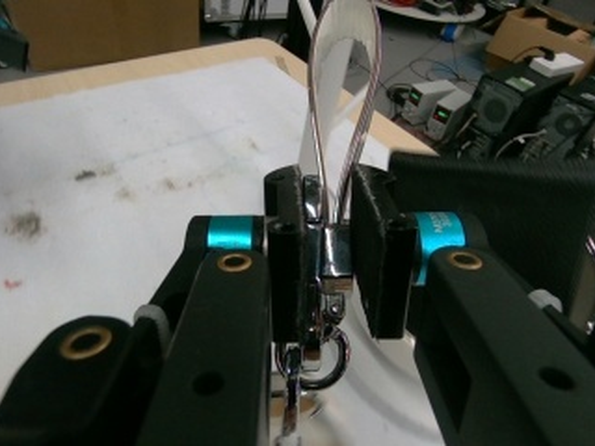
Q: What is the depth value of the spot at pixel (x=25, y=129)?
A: 14.8 in
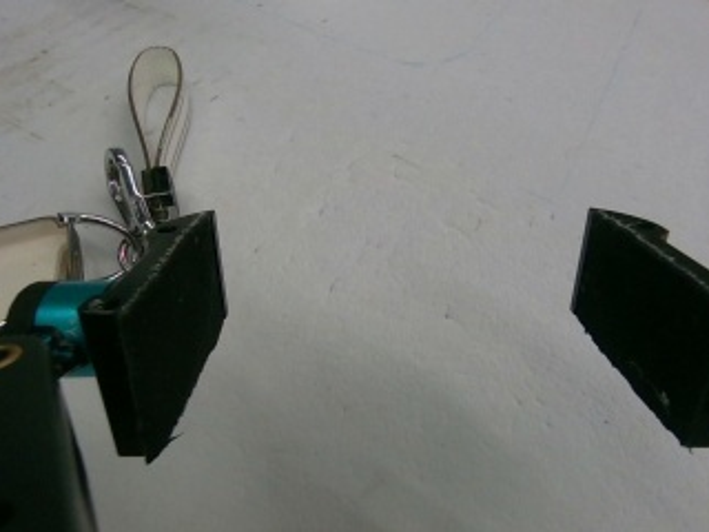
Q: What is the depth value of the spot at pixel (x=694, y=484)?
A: 5.0 in
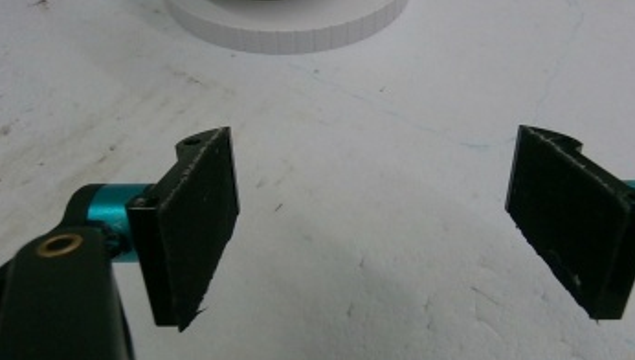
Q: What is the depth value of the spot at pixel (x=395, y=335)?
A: 5.5 in
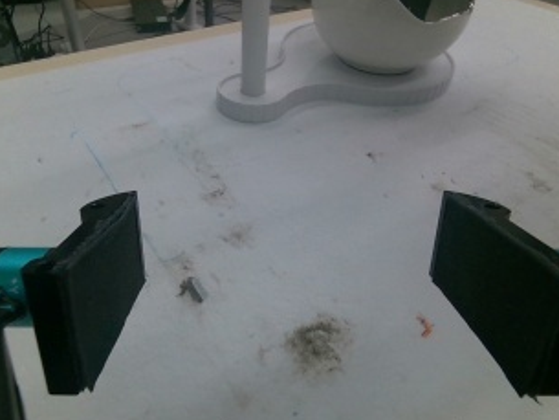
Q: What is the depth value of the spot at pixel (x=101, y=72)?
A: 13.9 in
